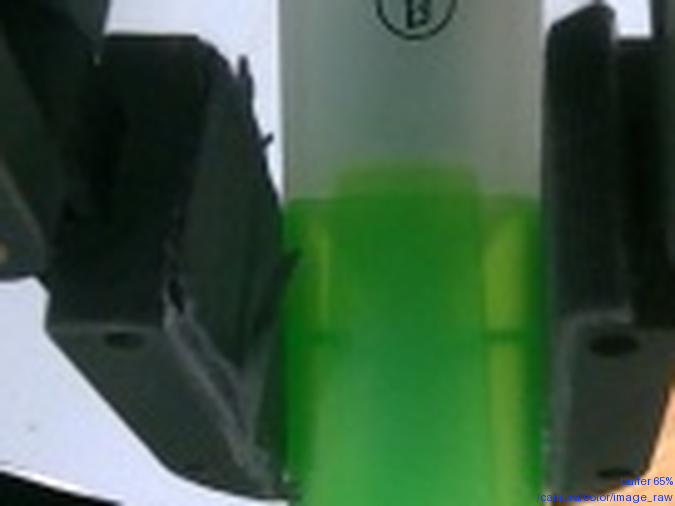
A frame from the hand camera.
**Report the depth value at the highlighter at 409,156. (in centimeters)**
9.6 cm.

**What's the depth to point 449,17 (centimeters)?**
9.7 cm.

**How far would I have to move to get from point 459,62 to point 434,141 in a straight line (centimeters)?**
0.7 cm.

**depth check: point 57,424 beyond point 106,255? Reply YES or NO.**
YES.

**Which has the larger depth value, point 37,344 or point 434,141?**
Point 37,344.

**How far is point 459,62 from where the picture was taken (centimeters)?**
9.6 cm.

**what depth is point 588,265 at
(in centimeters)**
7.6 cm.

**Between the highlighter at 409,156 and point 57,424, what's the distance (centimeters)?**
38.4 cm.

